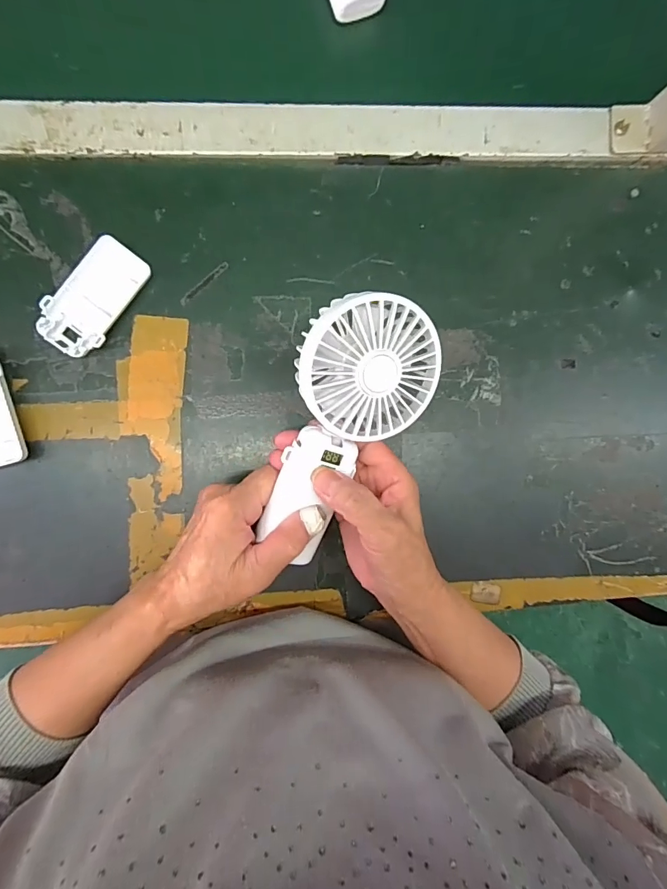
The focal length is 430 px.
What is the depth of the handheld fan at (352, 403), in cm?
26.4
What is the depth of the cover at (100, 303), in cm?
34.7
